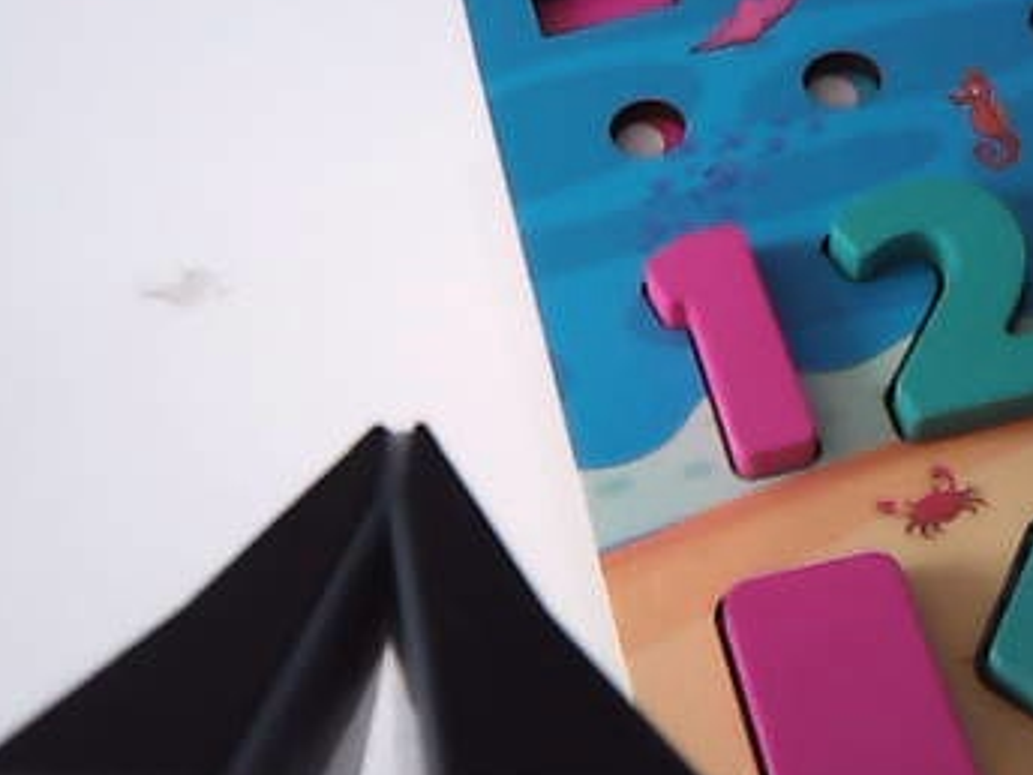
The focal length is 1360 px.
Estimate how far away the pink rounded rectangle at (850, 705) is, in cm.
16.2
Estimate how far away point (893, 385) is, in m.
0.190
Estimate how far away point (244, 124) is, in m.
0.341
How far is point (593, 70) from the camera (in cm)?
23.5
